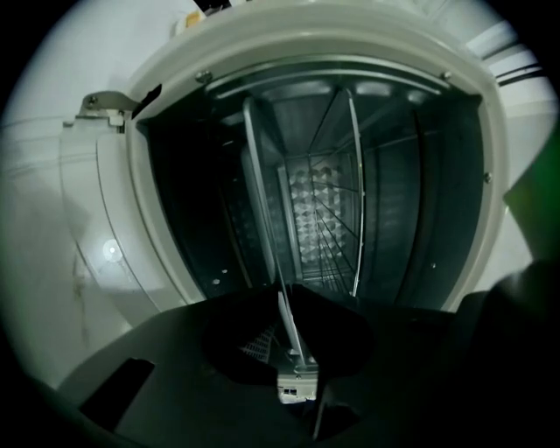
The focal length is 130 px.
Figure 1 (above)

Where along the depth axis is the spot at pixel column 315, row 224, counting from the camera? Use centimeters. About 29.1 cm.
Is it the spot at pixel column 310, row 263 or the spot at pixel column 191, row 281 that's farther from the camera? The spot at pixel column 310, row 263.
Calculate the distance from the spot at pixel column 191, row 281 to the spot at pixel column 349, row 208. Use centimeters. About 28.6 cm.
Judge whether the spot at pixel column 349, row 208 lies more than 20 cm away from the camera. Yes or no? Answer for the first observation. Yes.
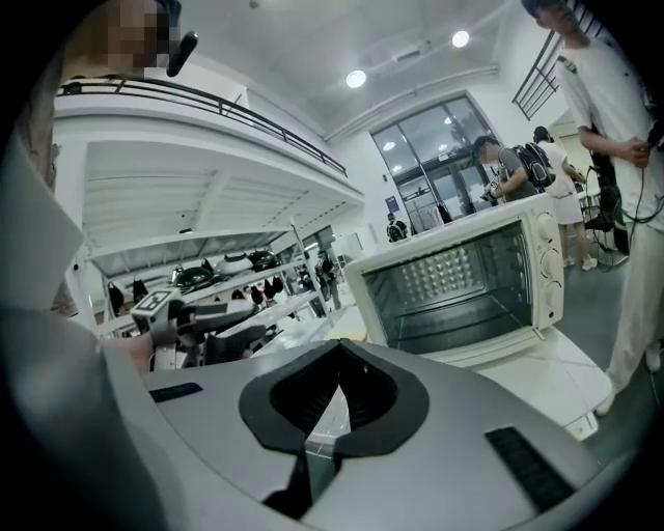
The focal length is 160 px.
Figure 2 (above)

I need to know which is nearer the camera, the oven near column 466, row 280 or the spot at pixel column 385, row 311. The spot at pixel column 385, row 311.
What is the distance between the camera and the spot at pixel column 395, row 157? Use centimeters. About 376.7 cm.
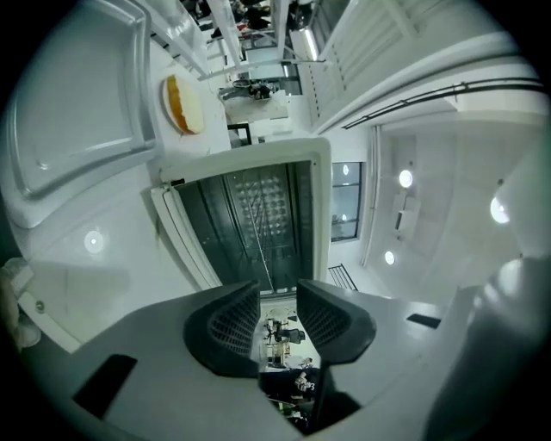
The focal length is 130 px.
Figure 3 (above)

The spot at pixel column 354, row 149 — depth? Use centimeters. About 377.5 cm.
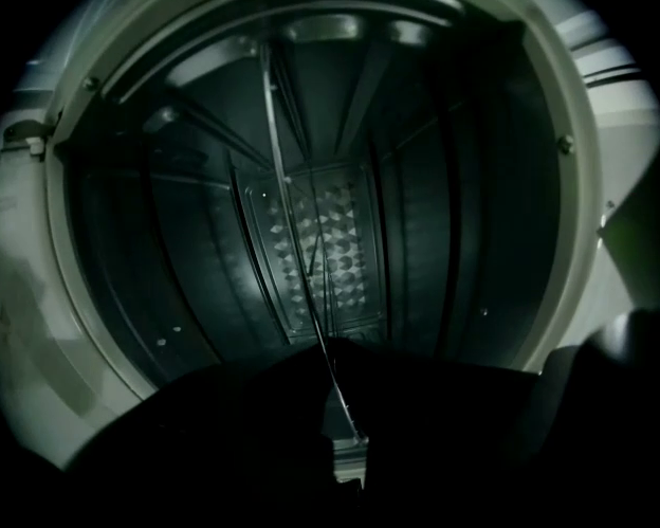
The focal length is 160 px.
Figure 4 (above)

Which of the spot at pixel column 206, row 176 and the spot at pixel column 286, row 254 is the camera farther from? The spot at pixel column 286, row 254.
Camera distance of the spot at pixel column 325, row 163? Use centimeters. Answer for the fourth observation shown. About 20.6 cm.
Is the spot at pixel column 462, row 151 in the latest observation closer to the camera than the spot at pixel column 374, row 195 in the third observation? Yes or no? Yes.
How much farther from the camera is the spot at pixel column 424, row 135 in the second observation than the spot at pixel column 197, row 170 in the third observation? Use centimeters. 312.3 cm.
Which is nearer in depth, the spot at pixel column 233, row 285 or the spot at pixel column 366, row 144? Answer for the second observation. The spot at pixel column 233, row 285.
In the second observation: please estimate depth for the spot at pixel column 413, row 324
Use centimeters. About 41.9 cm.
